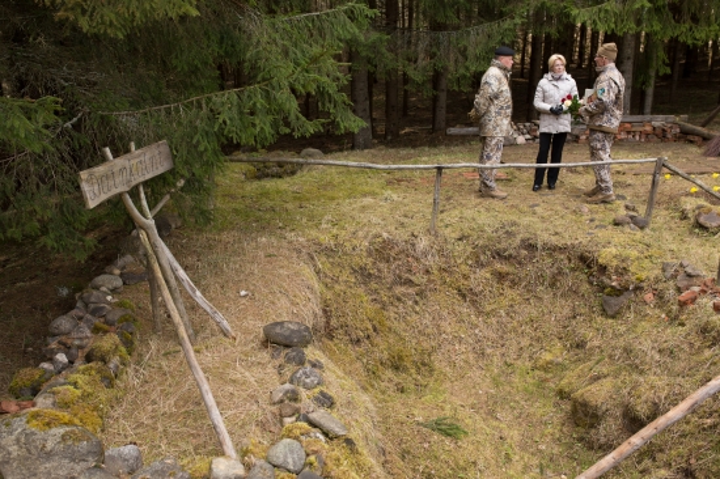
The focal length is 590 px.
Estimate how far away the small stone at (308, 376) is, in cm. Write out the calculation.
Opposite edges: (289, 379), (323, 379)
Physical size ≈ 29.1 cm
Apparent size = 323 - 289 = 34 px
Depth = focal length × physical size / apparent size = 590 × 29.1 / 34 = 505.0 cm
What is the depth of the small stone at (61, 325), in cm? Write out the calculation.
Opposite edges: (49, 333), (75, 318)
Physical size ≈ 27.7 cm
Apparent size = √((75 - 49)² + (333 - 318)²) = 30 px
Depth = focal length × physical size / apparent size = 590 × 27.7 / 30 = 544.8 cm
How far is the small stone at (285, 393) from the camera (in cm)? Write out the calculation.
Opposite edges: (270, 394), (299, 392)
Physical size ≈ 23.8 cm
Apparent size = √((299 - 270)² + (394 - 392)²) = 29 px
Depth = focal length × physical size / apparent size = 590 × 23.8 / 29 = 484.2 cm
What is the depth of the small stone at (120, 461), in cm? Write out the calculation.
Opposite edges: (103, 460), (142, 460)
Physical size ≈ 26.4 cm
Apparent size = 142 - 103 = 39 px
Depth = focal length × physical size / apparent size = 590 × 26.4 / 39 = 399.4 cm
